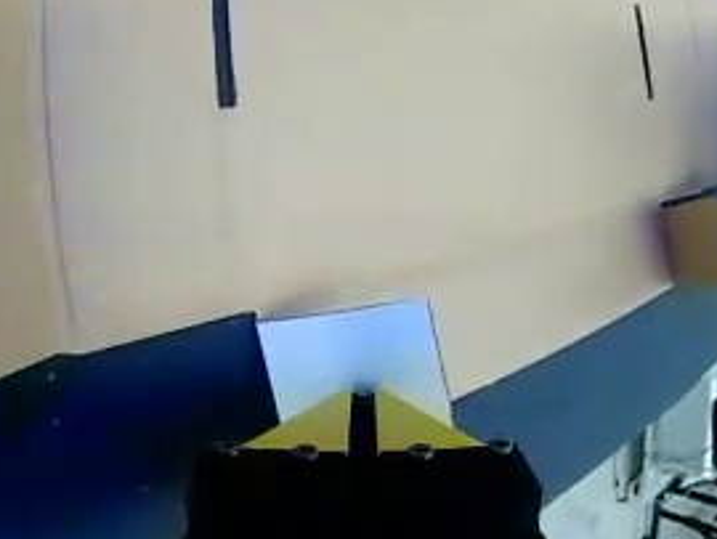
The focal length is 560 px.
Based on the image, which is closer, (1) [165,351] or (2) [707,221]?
(1) [165,351]

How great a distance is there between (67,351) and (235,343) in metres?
0.04

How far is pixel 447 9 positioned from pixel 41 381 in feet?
0.46

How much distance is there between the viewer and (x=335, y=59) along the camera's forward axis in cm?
12.9

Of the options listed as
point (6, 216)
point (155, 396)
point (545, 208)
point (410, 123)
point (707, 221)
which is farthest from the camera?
point (707, 221)

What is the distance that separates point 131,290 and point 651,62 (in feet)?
0.74

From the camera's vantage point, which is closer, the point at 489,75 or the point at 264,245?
the point at 264,245

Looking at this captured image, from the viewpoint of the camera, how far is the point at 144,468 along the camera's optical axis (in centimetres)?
11.5

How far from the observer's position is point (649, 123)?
0.21 m

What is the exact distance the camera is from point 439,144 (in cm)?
14.9

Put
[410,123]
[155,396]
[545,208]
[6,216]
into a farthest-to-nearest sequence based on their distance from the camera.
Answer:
[545,208]
[410,123]
[155,396]
[6,216]

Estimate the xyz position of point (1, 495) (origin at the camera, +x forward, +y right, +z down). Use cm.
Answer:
(9.7, -7.7, 5.2)

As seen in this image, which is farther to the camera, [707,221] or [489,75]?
[707,221]

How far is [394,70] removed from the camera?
139 millimetres

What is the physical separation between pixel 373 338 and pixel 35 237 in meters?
0.07

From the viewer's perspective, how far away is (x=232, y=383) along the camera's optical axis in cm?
12.5

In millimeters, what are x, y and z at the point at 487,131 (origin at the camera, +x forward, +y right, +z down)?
(159, 38, -40)

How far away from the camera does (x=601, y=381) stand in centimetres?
21.2

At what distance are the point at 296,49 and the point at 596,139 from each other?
0.12 m

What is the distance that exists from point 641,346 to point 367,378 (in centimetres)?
16.4

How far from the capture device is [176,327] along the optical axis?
0.12 meters

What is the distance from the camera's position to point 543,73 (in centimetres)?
17.1

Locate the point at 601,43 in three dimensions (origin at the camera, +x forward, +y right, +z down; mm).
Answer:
(190, 95, -85)
